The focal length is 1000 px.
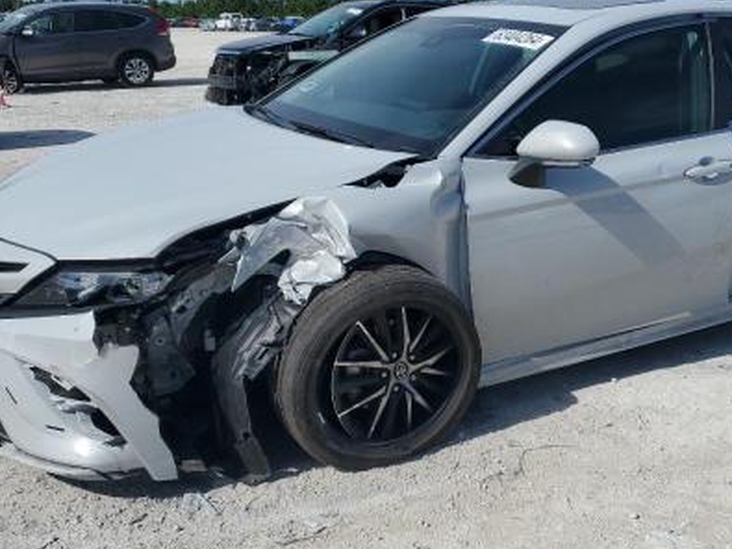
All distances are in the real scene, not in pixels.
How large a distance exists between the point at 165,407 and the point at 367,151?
3.93 feet

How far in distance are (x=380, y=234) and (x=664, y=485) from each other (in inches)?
52.5

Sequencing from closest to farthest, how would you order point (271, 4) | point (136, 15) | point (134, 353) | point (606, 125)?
point (134, 353), point (606, 125), point (136, 15), point (271, 4)

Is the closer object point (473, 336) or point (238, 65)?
point (473, 336)

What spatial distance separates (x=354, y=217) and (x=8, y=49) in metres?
15.7

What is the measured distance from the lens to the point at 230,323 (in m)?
3.55

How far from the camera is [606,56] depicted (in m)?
4.06

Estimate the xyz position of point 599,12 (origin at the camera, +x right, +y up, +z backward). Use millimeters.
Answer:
(1005, 1130, -4235)

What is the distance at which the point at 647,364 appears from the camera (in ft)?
14.8

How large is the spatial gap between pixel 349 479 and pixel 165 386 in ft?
2.38

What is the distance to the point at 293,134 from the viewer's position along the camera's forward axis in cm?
419

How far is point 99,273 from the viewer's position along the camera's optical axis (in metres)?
3.31

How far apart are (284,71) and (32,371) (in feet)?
31.8

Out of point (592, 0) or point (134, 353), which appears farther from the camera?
point (592, 0)

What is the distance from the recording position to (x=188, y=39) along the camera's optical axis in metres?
45.4

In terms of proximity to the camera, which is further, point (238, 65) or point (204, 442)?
point (238, 65)

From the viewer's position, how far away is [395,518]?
11.0 feet

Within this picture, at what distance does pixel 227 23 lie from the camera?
6388cm

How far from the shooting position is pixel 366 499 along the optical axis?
3464mm

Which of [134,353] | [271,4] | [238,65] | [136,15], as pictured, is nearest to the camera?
[134,353]

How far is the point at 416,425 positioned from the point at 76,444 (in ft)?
3.84

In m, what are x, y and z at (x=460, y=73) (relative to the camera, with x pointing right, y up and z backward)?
(0.39, 0.84, -4.13)

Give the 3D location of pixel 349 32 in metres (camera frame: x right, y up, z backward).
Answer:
(-0.23, 3.43, -14.19)
